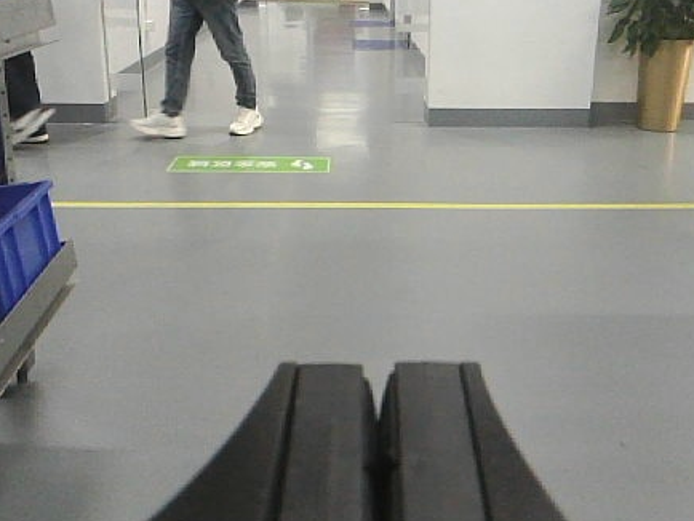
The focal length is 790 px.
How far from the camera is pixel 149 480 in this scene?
5.037 feet

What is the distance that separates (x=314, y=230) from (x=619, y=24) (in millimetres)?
2366

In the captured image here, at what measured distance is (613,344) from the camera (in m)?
2.03

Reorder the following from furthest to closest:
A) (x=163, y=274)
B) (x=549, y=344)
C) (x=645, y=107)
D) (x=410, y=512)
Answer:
(x=645, y=107)
(x=163, y=274)
(x=549, y=344)
(x=410, y=512)

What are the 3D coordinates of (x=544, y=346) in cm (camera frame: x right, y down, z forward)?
(50.9, 21.8, 202.2)

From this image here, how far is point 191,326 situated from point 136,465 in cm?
57.5

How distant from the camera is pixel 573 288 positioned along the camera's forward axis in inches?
92.26

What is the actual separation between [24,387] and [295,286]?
793 millimetres

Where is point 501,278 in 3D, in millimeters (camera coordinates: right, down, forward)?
(477, 56, 2403)

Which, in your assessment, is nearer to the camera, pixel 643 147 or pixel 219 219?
pixel 219 219

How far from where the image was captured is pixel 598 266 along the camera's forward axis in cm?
249.9

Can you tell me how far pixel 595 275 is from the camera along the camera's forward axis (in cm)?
243.2

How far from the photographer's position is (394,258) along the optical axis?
2.55 m

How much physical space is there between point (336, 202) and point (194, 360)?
125.2cm

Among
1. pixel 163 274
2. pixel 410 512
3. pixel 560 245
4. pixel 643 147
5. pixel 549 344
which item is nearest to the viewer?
pixel 410 512

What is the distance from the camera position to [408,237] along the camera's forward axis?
2.71m

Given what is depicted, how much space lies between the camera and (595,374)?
6.202 ft

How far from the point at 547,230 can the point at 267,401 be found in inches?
109.30

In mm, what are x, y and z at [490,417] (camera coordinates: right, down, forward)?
(20, 21, 108)

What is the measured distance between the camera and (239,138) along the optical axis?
400.2cm

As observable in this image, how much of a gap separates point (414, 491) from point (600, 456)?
1645mm

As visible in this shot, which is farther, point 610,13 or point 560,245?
point 610,13

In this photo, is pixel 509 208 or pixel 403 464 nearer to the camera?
pixel 403 464
